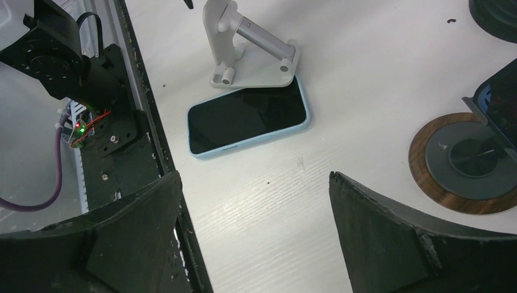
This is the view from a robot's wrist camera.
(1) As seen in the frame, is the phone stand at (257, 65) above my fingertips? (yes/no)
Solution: Yes
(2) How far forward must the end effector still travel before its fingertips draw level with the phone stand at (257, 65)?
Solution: Approximately 20.8 centimeters
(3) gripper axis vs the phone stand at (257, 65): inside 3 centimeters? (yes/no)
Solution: No
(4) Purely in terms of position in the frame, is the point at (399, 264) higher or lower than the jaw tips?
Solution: Lower
